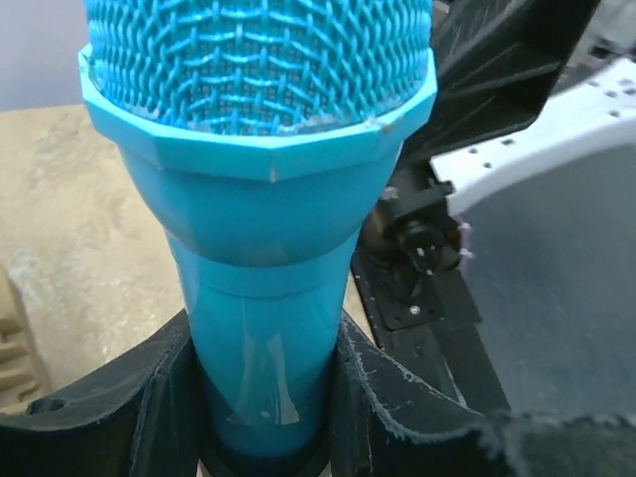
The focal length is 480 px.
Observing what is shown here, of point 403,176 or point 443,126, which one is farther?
point 403,176

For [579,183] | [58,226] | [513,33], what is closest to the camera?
[513,33]

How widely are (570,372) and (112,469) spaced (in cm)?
58.1

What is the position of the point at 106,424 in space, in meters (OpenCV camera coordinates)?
(-0.028, 0.025, 0.062)

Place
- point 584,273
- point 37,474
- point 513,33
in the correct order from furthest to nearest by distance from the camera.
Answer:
1. point 584,273
2. point 513,33
3. point 37,474

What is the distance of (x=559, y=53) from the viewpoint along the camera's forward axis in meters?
0.146

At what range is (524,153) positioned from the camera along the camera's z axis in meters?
0.408

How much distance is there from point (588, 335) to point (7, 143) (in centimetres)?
72.2

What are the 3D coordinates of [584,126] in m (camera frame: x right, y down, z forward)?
(0.214, -0.090, 0.393)

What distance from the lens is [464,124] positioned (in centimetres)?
15.8

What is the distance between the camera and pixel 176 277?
515 mm

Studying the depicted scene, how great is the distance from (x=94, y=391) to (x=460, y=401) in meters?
0.482

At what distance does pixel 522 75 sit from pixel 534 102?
0.52 inches

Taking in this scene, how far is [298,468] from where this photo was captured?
0.122 metres

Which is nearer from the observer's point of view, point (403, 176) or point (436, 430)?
point (436, 430)

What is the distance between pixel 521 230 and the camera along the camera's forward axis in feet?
2.058

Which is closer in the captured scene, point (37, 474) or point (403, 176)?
point (37, 474)

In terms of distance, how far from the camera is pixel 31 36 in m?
0.538

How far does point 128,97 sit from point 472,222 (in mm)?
602

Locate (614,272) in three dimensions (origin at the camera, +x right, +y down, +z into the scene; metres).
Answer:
(0.374, 0.043, 0.623)

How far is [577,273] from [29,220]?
0.650 m

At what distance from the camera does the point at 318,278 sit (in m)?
0.081

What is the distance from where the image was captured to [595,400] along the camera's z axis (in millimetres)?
532
